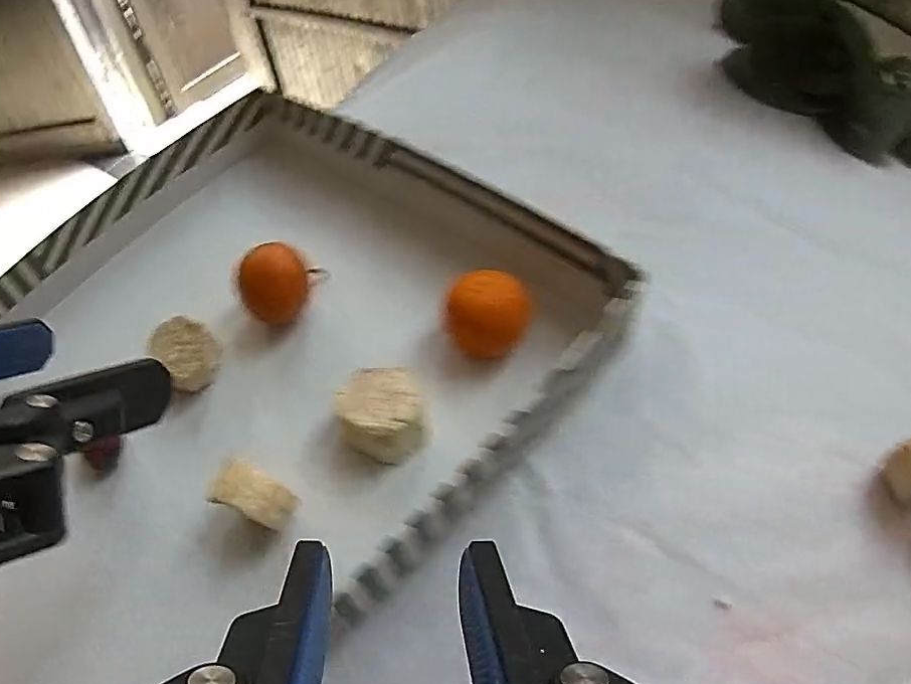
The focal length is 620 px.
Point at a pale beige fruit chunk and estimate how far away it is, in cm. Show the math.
Pixel: (381, 401)
Endpoints: (380, 368), (380, 461)
Size in pixels = 461 - 368 = 93 px
Real size ~ 3.1 cm
Depth = focal length * real size / size in pixels = 620 * 3.1 / 93 = 20.7 cm
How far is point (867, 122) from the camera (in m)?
0.249
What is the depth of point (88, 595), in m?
0.202
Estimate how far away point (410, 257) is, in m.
0.256
